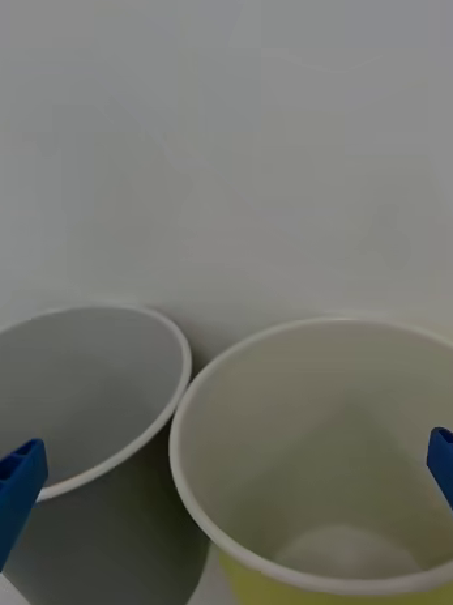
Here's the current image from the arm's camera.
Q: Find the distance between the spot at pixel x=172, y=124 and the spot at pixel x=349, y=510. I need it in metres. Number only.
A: 0.351
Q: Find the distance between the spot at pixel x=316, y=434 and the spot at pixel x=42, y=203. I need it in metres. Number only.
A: 0.294
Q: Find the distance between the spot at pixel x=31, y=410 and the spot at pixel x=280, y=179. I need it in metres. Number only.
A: 0.302
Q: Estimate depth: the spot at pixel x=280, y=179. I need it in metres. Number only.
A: 0.354
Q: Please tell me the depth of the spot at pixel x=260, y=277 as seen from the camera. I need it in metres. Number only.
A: 0.398
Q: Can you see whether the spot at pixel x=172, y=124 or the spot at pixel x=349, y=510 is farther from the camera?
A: spot at pixel x=349, y=510
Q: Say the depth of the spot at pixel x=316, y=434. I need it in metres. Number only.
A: 0.414
